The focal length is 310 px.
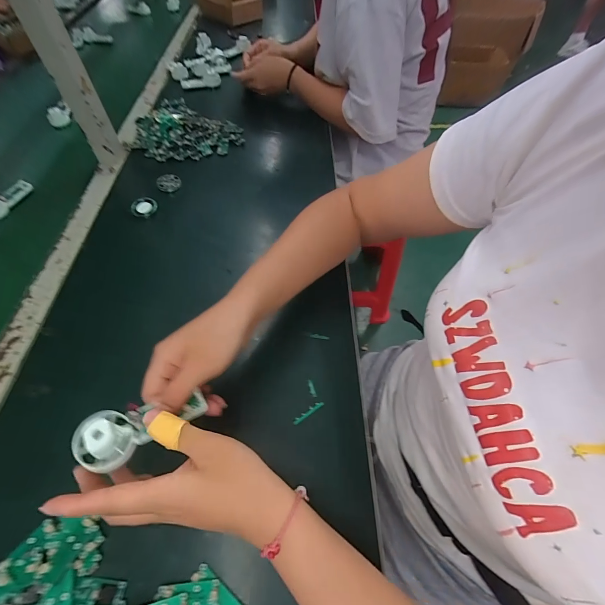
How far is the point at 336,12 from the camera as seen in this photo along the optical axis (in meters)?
0.491

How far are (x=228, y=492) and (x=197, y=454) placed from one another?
1.23 inches

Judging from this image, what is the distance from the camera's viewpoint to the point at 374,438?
428 mm

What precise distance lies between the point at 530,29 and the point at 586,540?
2.467 m

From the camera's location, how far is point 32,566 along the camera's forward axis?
0.243m

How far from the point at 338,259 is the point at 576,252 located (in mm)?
231

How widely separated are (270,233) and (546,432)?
40.2 centimetres

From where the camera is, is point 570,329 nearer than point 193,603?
Yes

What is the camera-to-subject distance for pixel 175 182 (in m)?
0.528

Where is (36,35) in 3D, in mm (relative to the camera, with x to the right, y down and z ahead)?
(-365, -364, 393)

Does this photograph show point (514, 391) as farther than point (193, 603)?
No

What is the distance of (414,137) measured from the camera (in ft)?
2.270

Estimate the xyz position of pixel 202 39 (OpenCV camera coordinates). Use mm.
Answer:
(-289, -748, 858)

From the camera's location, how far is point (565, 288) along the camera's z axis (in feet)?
0.600

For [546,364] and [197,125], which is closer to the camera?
[546,364]

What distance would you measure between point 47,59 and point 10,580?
2.027 feet

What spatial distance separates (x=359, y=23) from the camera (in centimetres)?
48.5

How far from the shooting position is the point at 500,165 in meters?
0.223

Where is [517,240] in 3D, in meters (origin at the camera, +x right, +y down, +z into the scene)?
(0.137, -0.040, 0.213)

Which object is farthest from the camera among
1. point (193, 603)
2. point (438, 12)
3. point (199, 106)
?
point (199, 106)

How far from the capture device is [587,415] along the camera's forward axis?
0.169m

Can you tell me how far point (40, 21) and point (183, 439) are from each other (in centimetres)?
56.6

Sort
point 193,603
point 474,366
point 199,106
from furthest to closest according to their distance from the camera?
point 199,106
point 193,603
point 474,366
